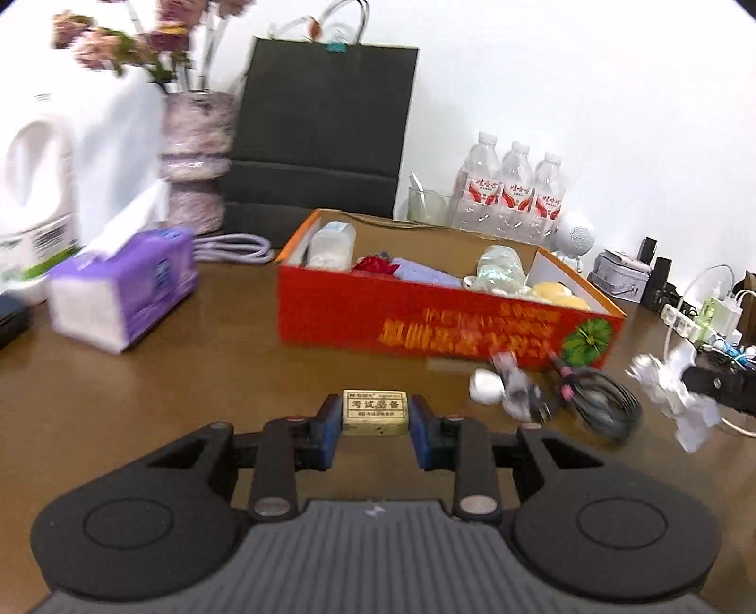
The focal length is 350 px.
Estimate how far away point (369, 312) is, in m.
0.274
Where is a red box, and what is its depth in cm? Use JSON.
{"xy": [425, 325], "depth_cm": 28.1}
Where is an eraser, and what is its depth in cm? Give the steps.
Position in the image: (375, 412)
Edges: (375, 390), (375, 436)
Size in the image = 436 − 390 = 46 px
Real size ≈ 1.9 cm
Depth = focal length × real size / size in the image = 350 × 1.9 / 46 = 14.5 cm
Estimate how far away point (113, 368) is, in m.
0.217
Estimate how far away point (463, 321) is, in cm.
28.0
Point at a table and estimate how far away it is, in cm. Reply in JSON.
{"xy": [212, 378], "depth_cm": 23.5}
